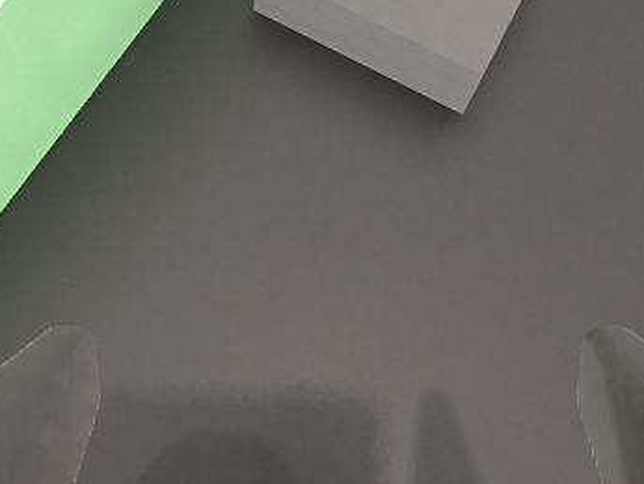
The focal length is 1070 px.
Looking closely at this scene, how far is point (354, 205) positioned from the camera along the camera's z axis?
24.4cm

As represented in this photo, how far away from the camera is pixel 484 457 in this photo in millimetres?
232

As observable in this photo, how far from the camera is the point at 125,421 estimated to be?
23.0cm

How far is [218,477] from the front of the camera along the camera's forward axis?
22.8cm

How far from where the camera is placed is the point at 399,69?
9.65 inches

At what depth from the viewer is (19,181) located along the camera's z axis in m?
0.239

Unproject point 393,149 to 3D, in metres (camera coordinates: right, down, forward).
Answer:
(0.017, -0.021, 0.248)

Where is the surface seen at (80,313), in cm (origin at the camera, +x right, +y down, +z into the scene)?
(-5.3, 1.6, 23.5)

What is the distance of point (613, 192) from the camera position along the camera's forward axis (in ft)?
0.813

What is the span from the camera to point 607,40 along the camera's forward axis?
0.257 m

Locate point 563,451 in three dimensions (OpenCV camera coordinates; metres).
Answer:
(0.053, 0.046, 0.233)

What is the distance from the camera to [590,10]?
0.847ft
